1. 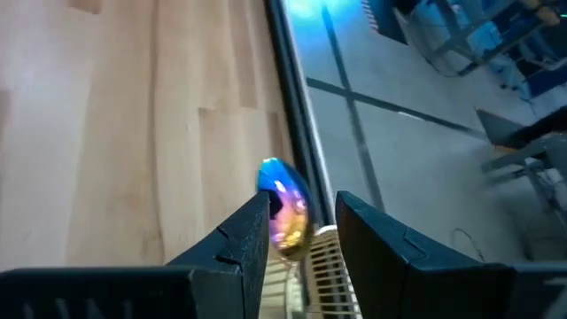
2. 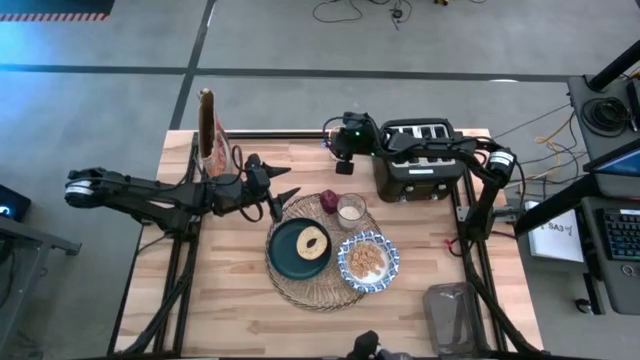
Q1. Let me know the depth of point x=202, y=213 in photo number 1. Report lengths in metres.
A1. 0.2

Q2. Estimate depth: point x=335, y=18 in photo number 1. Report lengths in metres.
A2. 2.3

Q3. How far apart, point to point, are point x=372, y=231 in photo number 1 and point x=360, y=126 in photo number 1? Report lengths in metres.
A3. 1.8

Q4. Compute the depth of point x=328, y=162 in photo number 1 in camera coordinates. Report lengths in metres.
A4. 1.5

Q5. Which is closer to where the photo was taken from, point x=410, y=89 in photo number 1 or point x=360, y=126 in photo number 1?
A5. point x=360, y=126 in photo number 1

